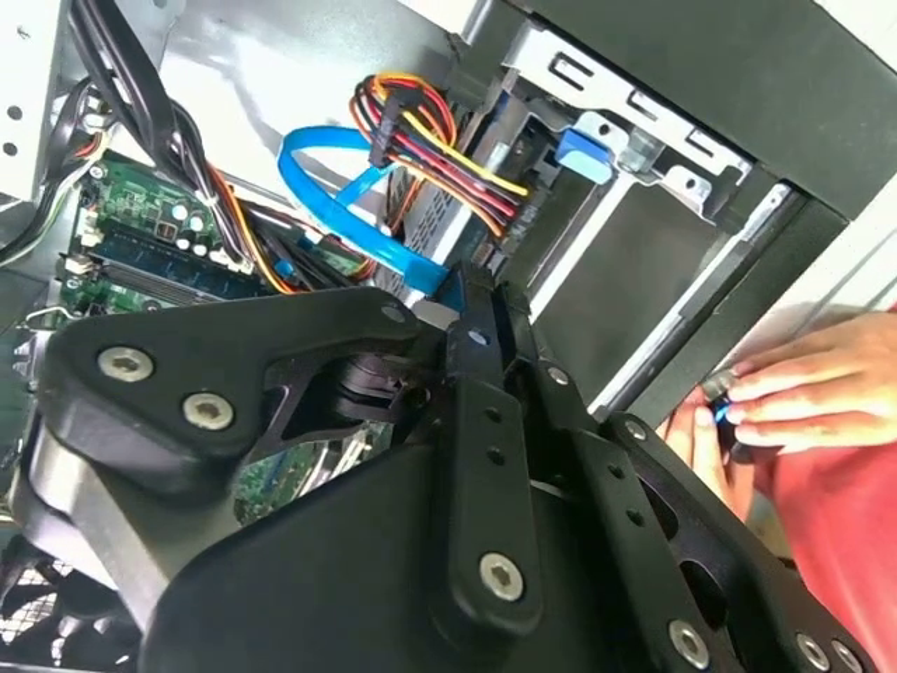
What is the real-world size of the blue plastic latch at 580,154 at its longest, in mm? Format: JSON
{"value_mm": 18}

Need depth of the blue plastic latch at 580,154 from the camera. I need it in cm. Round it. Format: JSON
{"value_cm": 16}

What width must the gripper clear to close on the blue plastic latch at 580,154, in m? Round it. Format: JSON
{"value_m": 0.01}

